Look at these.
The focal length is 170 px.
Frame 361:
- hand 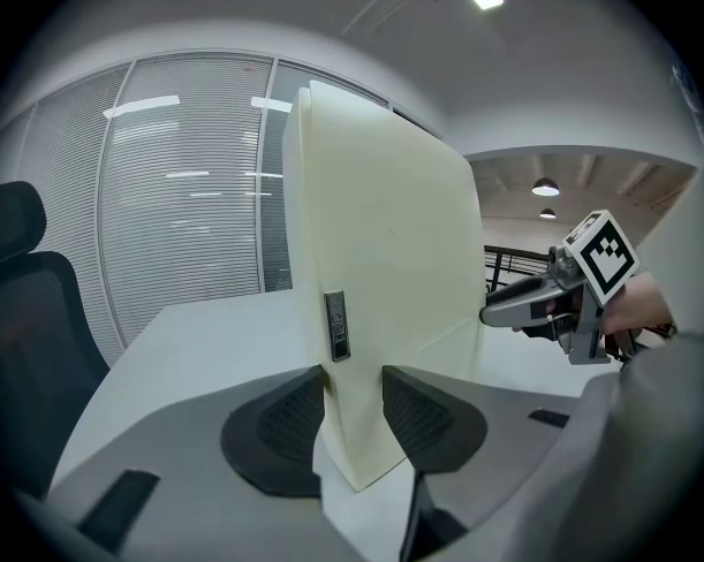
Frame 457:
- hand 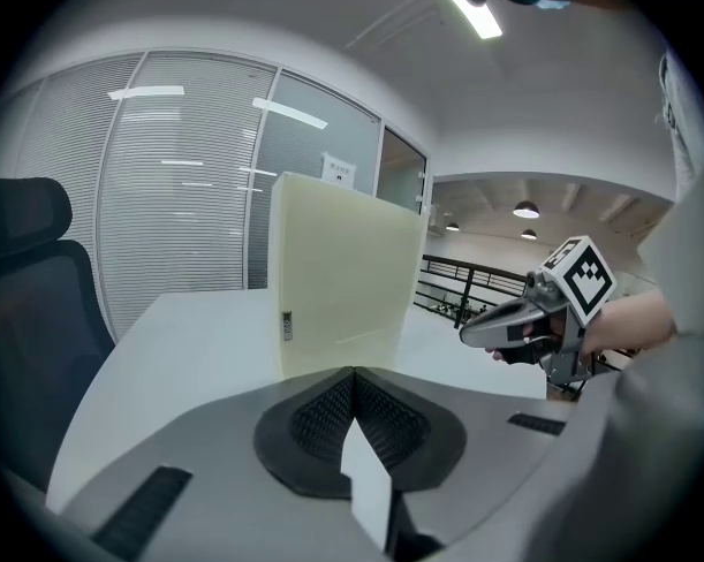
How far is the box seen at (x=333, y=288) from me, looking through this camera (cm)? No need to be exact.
21
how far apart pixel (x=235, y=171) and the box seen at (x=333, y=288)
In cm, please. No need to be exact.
124
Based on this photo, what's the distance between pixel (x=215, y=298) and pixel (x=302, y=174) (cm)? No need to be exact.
106
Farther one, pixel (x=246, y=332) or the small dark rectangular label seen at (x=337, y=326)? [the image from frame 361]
pixel (x=246, y=332)
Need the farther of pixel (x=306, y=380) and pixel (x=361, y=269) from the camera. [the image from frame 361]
pixel (x=361, y=269)
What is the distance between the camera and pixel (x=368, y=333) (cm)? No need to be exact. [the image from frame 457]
27
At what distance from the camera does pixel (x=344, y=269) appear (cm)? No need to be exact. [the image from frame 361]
10
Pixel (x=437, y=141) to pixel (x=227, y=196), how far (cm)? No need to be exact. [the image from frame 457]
270
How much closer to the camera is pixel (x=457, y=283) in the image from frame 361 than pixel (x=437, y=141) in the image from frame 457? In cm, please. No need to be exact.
180
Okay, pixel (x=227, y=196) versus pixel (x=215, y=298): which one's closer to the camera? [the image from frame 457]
pixel (x=215, y=298)
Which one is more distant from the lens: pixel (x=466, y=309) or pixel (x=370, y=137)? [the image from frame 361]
pixel (x=466, y=309)
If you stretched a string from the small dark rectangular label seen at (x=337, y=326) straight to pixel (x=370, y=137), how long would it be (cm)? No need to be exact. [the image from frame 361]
13
